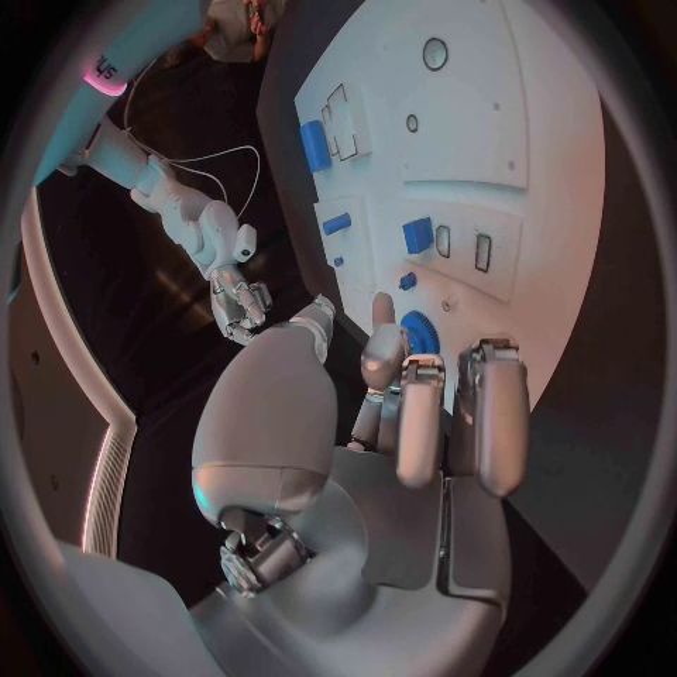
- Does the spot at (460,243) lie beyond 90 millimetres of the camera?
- Yes
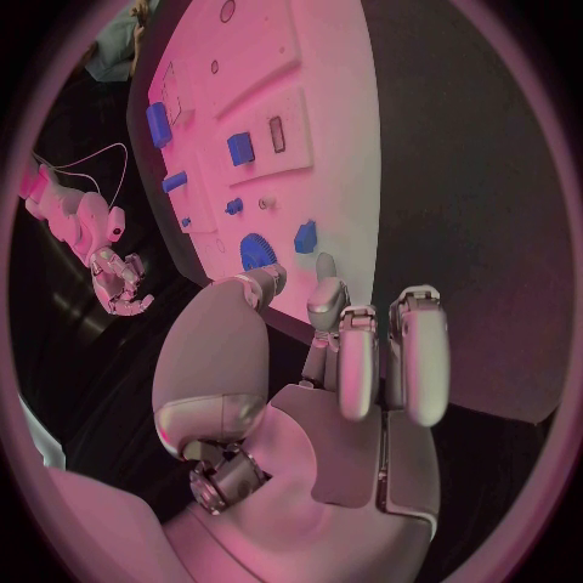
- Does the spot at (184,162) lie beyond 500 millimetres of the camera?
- No
